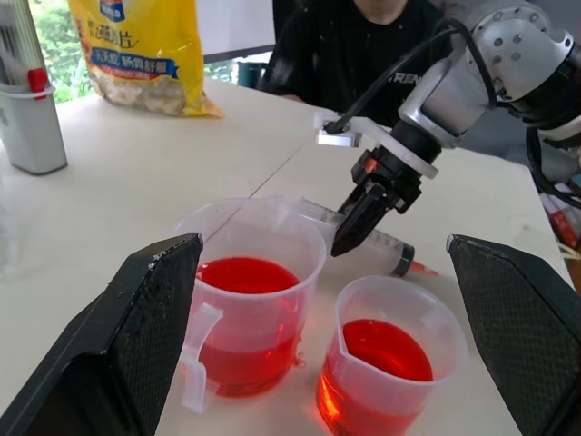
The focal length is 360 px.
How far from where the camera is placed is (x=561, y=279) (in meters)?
0.07

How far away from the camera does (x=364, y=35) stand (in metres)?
0.87

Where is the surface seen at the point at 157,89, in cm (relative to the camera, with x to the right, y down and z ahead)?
(-19.8, -19.6, 53.0)

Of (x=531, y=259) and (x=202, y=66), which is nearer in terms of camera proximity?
(x=531, y=259)

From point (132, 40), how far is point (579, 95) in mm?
500

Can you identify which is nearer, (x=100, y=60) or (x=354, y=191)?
(x=354, y=191)

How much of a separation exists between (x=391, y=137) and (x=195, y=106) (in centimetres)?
38.7

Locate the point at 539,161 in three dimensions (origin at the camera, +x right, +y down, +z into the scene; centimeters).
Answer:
(22.0, -5.2, 31.2)

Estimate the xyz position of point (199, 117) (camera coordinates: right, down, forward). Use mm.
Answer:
(-148, -168, 583)

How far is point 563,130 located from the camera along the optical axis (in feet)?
0.88

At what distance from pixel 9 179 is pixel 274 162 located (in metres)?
0.31

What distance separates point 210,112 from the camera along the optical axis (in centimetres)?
58.5

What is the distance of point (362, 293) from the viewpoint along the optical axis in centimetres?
23.7

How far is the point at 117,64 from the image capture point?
504mm

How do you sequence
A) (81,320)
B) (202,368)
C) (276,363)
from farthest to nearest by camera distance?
(276,363), (202,368), (81,320)

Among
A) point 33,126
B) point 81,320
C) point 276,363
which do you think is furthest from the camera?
point 33,126

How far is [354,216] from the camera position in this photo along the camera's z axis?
0.29 meters

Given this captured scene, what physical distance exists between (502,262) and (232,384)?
0.19 m

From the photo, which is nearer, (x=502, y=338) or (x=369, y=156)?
(x=502, y=338)

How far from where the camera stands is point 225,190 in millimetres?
424

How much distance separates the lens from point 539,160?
31.0 cm

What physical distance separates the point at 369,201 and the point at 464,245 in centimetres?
19.3

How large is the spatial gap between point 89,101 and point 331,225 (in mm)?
482
